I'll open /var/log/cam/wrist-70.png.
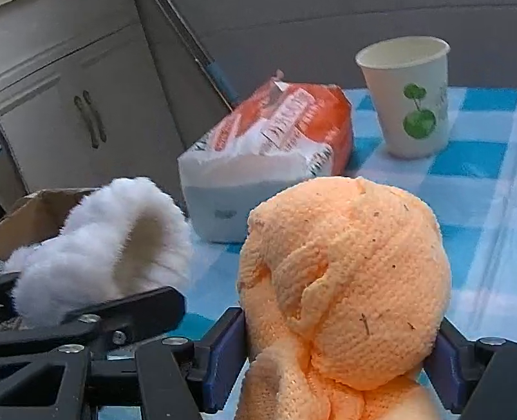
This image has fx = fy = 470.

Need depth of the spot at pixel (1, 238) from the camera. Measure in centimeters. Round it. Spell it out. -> Forty-six centimetres
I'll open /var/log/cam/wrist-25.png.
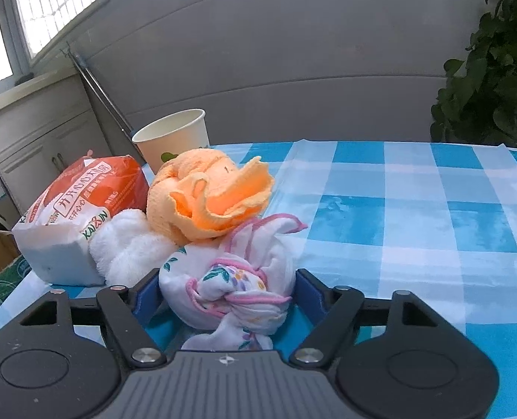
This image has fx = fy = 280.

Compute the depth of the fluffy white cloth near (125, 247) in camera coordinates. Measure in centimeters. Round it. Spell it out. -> Sixteen centimetres
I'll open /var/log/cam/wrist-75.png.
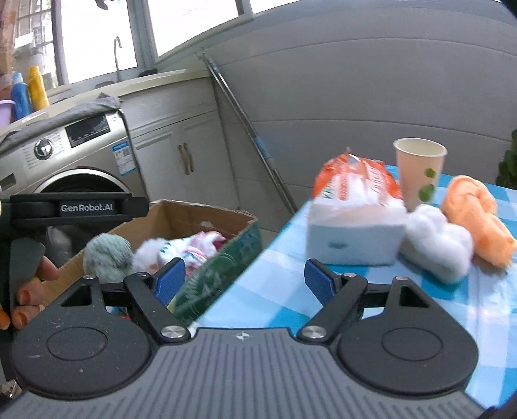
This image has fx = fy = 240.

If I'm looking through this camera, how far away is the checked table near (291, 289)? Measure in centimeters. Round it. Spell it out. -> Twenty-two centimetres
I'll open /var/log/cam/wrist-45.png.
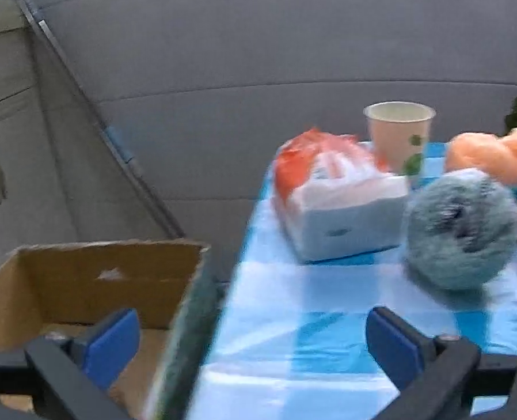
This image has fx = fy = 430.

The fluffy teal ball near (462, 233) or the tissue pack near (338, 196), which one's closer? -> The fluffy teal ball
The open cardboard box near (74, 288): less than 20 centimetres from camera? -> No
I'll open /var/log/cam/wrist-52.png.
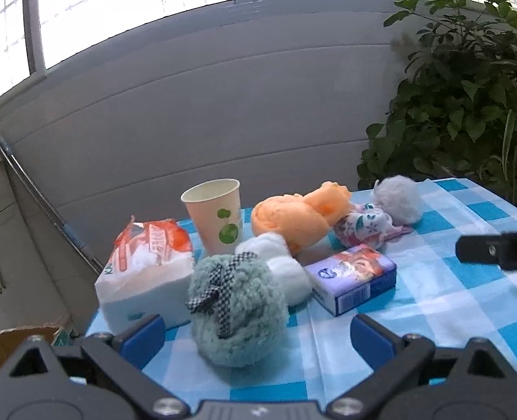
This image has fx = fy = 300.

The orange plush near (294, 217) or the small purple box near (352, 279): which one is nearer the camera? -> The small purple box
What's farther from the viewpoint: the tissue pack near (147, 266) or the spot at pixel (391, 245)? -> The spot at pixel (391, 245)
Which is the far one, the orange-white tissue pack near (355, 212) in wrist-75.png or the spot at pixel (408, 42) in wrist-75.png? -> The spot at pixel (408, 42) in wrist-75.png
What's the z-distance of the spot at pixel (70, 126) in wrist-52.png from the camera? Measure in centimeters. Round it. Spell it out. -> Eighty-two centimetres
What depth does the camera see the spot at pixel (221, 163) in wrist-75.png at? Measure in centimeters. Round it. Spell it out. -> One hundred twenty centimetres
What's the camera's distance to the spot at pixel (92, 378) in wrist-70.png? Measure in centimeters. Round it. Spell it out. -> Nine centimetres
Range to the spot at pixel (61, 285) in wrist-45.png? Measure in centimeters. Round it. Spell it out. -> Forty centimetres
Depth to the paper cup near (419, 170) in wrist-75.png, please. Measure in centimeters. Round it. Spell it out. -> Twenty-three centimetres
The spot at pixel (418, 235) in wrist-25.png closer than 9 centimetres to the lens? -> No
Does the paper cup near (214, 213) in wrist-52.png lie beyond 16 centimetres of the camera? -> Yes
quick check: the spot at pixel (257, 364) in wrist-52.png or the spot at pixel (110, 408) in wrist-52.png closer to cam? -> The spot at pixel (110, 408) in wrist-52.png
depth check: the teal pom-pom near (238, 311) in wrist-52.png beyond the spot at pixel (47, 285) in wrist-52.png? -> No
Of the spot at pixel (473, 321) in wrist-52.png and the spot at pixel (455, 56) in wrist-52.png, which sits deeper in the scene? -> The spot at pixel (455, 56) in wrist-52.png
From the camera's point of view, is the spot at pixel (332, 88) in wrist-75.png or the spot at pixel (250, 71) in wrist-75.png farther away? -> The spot at pixel (250, 71) in wrist-75.png
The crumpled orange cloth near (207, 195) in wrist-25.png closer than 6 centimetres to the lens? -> No
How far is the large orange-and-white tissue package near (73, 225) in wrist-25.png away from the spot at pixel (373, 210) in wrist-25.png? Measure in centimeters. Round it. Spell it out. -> Twenty-two centimetres
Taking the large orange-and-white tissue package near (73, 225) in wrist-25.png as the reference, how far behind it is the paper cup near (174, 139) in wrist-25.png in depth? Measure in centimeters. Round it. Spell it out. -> Four centimetres
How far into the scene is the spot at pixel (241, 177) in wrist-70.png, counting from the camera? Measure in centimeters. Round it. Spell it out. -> Twenty-seven centimetres
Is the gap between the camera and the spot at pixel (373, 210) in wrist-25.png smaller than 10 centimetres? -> No
